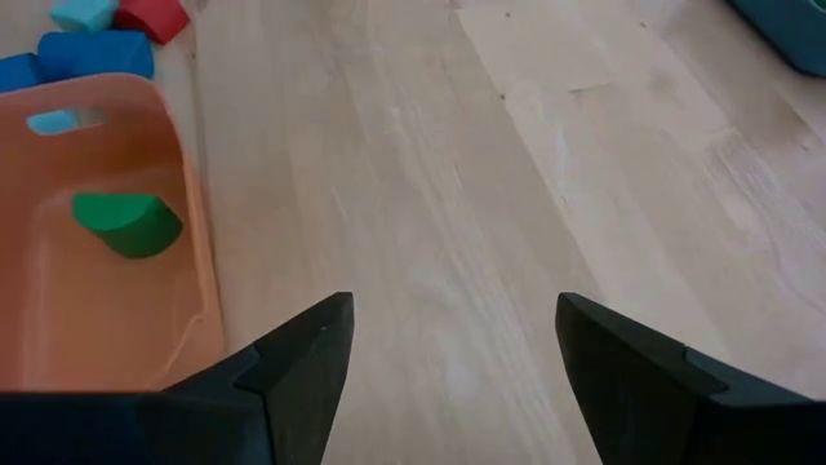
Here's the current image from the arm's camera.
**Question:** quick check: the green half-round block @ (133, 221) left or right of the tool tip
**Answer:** That's left.

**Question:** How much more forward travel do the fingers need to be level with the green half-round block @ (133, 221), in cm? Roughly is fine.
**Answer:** 9cm more.

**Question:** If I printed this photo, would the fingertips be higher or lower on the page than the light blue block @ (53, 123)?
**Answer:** In the photo, the fingertips appear lower than the light blue block @ (53, 123).

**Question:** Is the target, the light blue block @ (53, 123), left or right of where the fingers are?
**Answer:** I'd say left.

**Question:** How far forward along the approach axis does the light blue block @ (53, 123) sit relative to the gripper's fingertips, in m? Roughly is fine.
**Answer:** Something like 0.11m.

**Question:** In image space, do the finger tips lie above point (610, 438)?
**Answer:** Yes.

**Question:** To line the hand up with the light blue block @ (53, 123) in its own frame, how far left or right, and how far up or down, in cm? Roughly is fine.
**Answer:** Move the gripper 19cm left and 4cm up.

